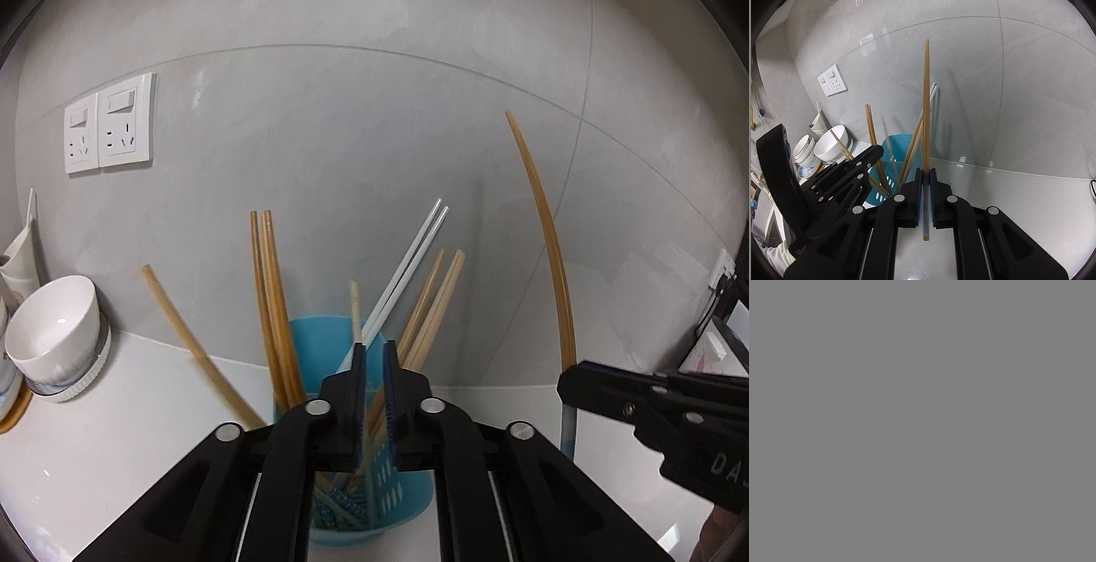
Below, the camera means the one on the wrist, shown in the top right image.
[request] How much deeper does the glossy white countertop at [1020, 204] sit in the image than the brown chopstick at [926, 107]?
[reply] roughly 10.1 cm
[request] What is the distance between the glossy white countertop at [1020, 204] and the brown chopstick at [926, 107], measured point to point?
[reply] roughly 30.8 cm
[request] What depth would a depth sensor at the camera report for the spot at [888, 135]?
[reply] roughly 39.3 cm
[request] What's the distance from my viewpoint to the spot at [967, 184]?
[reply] roughly 30.8 cm
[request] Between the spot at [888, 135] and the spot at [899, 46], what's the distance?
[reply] roughly 26.3 cm
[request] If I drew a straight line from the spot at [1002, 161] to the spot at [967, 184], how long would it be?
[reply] roughly 10.6 cm
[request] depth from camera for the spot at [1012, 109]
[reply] roughly 19.0 cm
